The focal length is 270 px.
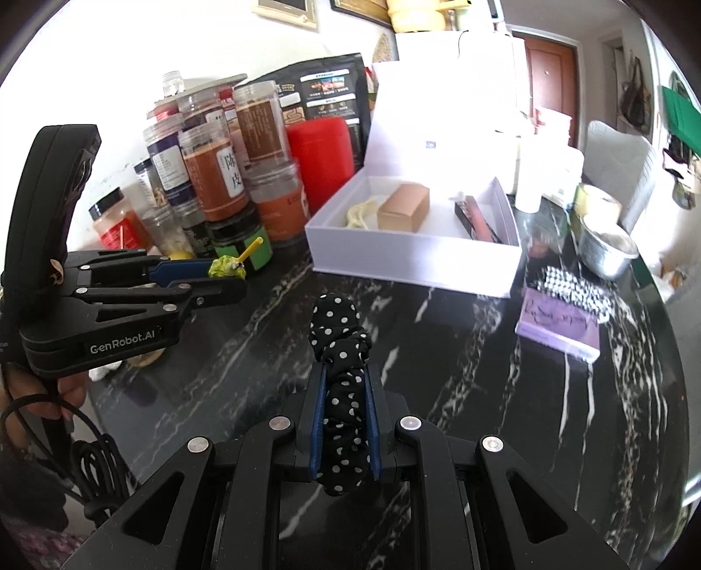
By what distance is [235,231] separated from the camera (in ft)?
0.951

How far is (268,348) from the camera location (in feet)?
0.795

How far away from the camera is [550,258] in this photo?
0.271 m

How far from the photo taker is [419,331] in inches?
9.09

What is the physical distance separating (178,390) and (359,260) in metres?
0.231

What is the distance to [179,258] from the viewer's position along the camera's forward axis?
0.340 m

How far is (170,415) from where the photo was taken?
0.649ft

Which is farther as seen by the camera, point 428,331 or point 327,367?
point 428,331

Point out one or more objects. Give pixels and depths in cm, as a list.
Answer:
- black white-dotted fabric scrunchie (339, 350): 11.7 cm
- checked cloth (574, 289): 18.9 cm
- flat lilac booklet-like box (559, 324): 18.4 cm

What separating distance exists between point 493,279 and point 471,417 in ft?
0.444

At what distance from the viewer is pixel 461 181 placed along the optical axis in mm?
374

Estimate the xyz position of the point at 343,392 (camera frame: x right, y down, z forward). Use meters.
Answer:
(-0.001, 0.038, 0.105)

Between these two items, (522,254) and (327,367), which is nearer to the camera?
(327,367)

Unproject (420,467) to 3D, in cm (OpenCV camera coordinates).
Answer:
(1.9, 4.2, 5.6)

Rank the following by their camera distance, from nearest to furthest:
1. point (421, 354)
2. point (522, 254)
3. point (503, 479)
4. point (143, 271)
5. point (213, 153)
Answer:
point (503, 479) < point (143, 271) < point (421, 354) < point (213, 153) < point (522, 254)

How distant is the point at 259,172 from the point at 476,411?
13.58 inches

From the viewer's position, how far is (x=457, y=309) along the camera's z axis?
0.242 m

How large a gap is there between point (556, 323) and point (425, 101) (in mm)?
441
